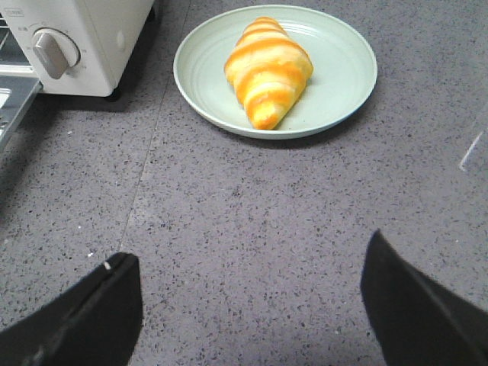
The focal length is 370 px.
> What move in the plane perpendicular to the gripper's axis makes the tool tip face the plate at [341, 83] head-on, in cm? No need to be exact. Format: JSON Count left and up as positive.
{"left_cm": -9, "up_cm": 2}
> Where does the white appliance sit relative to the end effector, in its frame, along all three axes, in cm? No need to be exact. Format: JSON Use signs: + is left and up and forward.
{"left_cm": 14, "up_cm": 6, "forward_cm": 22}
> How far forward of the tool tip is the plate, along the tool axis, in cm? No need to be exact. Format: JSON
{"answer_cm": 29}
